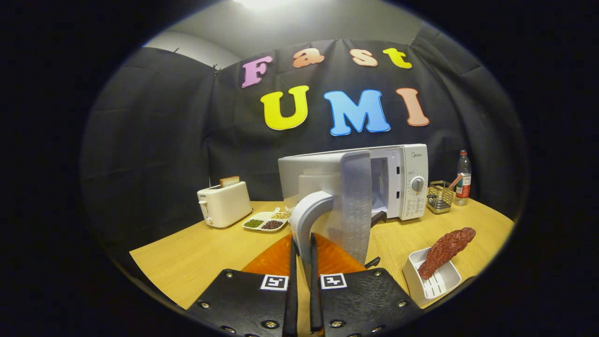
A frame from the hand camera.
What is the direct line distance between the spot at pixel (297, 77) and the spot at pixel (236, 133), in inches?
about 22.6 inches

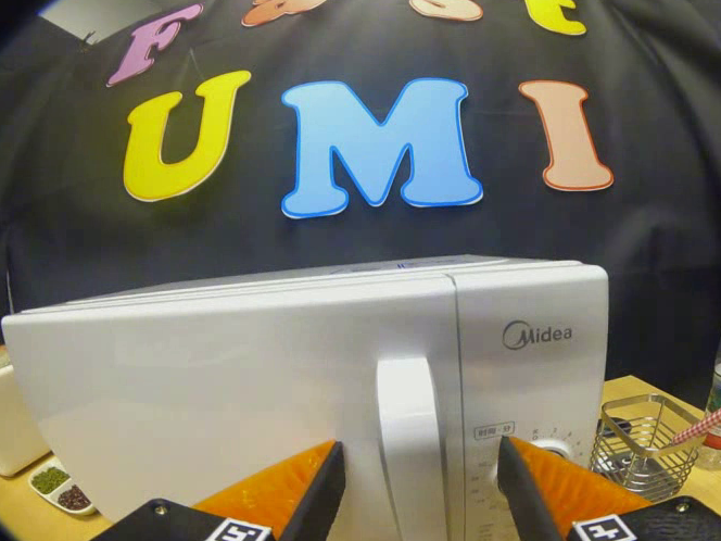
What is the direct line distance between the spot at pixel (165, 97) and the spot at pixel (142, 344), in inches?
about 31.0 inches

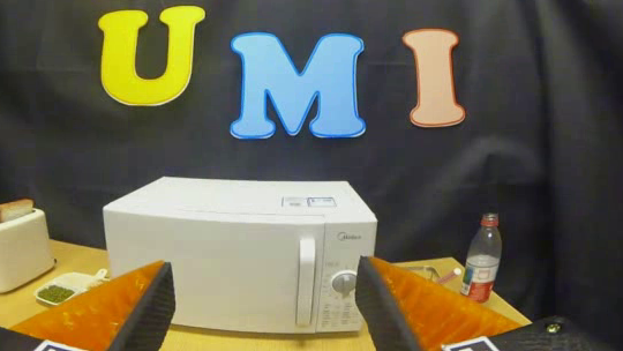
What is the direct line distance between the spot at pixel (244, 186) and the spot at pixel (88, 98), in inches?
about 21.8 inches

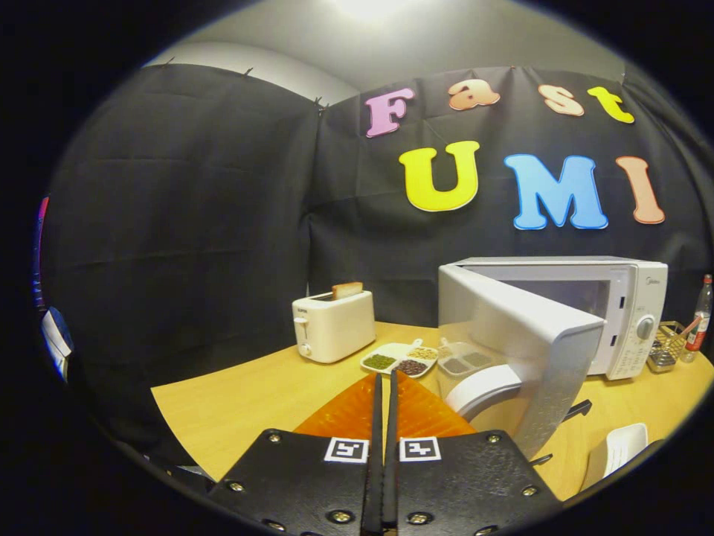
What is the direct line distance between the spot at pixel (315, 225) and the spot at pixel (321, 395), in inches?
about 33.6 inches

